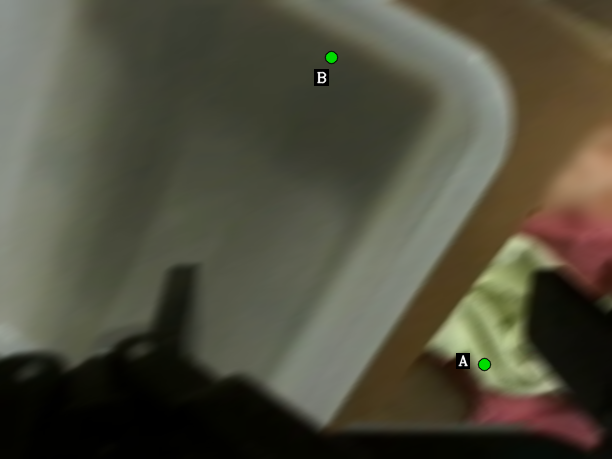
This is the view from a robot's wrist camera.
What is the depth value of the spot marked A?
Around 24 inches.
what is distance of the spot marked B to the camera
The depth is 13 inches.
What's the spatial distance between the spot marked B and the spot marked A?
~15 inches
